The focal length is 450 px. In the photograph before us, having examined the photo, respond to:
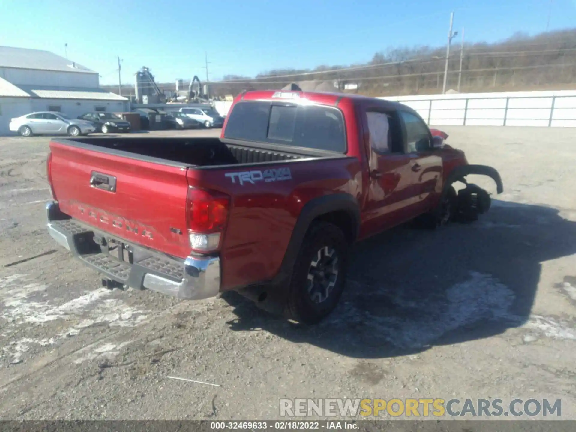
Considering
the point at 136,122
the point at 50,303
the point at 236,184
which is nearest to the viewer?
the point at 236,184

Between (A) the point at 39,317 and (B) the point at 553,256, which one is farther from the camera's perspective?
(B) the point at 553,256

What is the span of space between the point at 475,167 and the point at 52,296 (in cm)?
630

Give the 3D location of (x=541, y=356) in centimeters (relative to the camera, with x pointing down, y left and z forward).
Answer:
(113, -203, 362)

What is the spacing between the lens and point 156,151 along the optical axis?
190 inches

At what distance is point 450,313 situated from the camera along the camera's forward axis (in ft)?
14.1

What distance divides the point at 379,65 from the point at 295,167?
2557 inches

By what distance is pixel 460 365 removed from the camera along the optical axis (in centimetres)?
346

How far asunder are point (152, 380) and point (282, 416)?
0.96 metres

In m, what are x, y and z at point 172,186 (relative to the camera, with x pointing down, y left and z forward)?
(-0.20, 0.76, 2.98)

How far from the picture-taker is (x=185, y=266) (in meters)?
2.96

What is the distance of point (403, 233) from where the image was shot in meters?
6.91

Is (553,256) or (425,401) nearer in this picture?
(425,401)

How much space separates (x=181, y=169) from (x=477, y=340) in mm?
2833

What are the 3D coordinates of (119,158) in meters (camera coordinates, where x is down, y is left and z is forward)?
(-0.42, 1.24, 3.31)

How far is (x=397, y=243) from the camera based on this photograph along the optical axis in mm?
6391

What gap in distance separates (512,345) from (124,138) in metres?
4.09

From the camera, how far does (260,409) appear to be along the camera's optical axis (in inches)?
115

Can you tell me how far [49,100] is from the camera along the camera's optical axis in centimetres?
3459

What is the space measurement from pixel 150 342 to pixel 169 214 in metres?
1.24

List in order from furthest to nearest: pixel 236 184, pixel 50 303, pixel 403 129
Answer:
pixel 403 129 → pixel 50 303 → pixel 236 184

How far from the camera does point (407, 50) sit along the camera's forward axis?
7275 cm

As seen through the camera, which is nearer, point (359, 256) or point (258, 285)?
point (258, 285)
